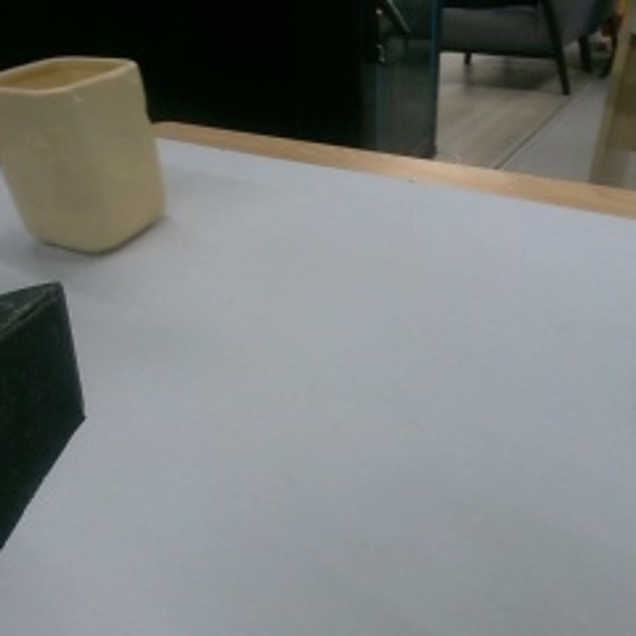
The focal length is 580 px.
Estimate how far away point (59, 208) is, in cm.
37.3
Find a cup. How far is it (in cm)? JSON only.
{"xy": [62, 104], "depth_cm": 33.2}
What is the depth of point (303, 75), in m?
1.469
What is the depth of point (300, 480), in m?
0.228
